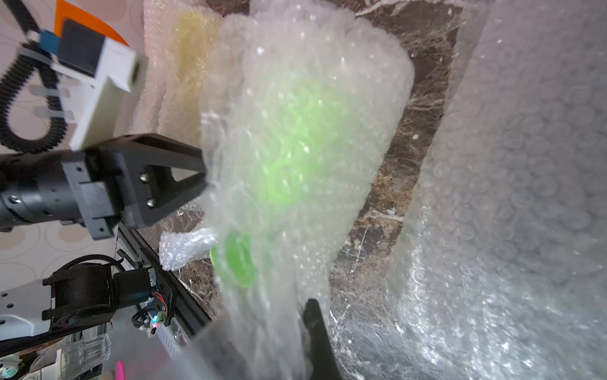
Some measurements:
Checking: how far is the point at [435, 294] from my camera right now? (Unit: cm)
about 15.9 cm
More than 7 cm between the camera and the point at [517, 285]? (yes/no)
yes
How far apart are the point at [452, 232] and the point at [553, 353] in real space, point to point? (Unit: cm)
about 7.3 cm
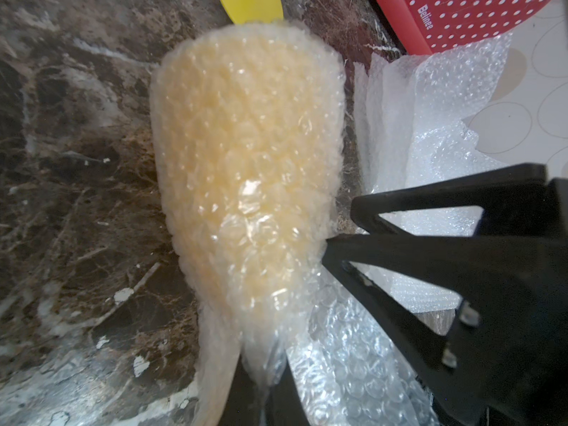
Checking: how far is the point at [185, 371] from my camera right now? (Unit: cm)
about 14.5 cm
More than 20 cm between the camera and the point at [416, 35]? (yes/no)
yes
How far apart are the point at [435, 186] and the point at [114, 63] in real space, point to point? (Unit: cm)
about 18.4 cm
